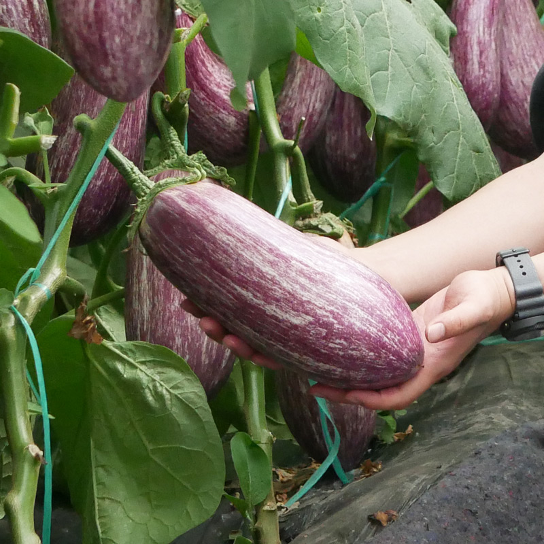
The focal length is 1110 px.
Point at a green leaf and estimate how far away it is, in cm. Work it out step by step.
Pixel: (251, 468)
Edge pixels: (241, 432), (260, 501)
Size in pixels = √((260 − 241)² + (501 − 432)²) = 72 px
Actual size ≈ 6.4 cm
Distance from the camera = focal length × actual size / size in pixels = 1110 × 6.4 / 72 = 98.7 cm
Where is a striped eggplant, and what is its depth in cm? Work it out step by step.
Pixel: (281, 288)
Edge pixels: (148, 207), (415, 370)
Size in pixels = √((415 − 148)² + (370 − 207)²) = 313 px
Actual size ≈ 25.1 cm
Distance from the camera = focal length × actual size / size in pixels = 1110 × 25.1 / 313 = 89.0 cm
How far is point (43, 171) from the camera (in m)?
1.025
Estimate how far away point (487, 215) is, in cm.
120.9
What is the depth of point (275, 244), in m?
0.897
